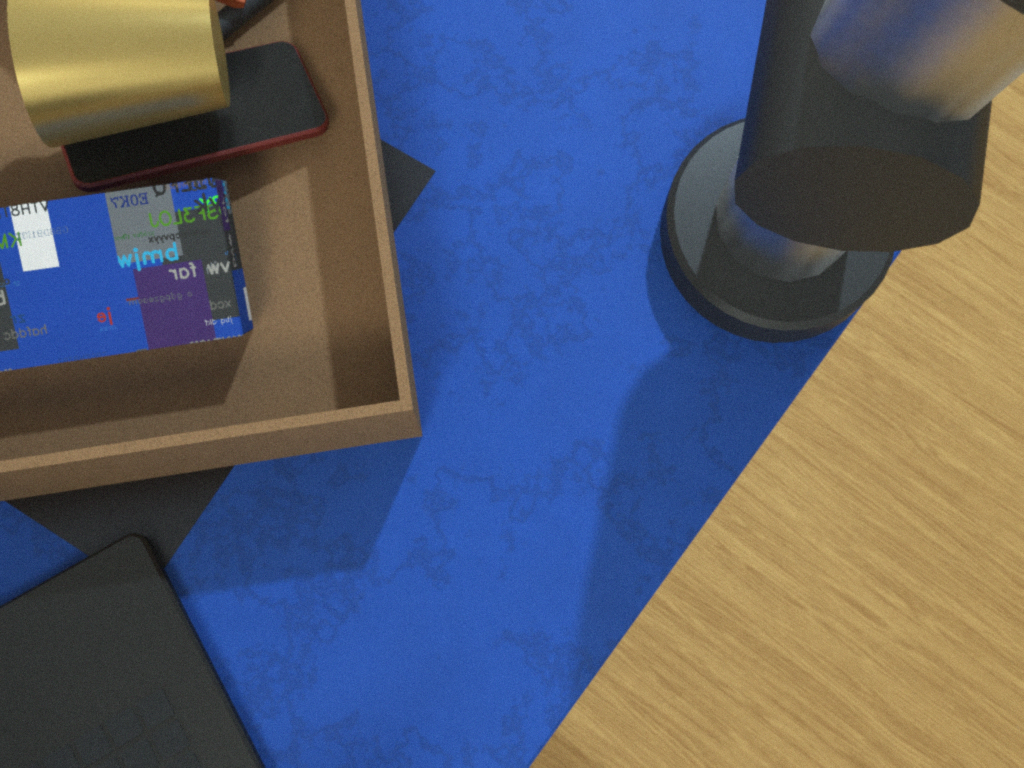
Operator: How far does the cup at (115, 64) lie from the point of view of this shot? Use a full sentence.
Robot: Seen from the camera, the cup at (115, 64) lies at a depth of 56.8 centimetres.
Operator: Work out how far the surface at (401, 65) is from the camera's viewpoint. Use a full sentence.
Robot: The estimated depth of the surface at (401, 65) from the camera is 70.0 centimetres.
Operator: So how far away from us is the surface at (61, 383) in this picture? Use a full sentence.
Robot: The distance from the camera to the surface at (61, 383) is 64.2 centimetres.
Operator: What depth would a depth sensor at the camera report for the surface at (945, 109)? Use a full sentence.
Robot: Looking through the camera, the surface at (945, 109) is about 42.5 centimetres away.
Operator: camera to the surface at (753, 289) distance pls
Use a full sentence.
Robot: The range from the camera to the surface at (753, 289) is 62.9 centimetres.
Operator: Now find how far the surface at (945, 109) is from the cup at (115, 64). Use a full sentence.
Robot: A string stretched from the cup at (115, 64) to the surface at (945, 109) would measure 41.7 centimetres.
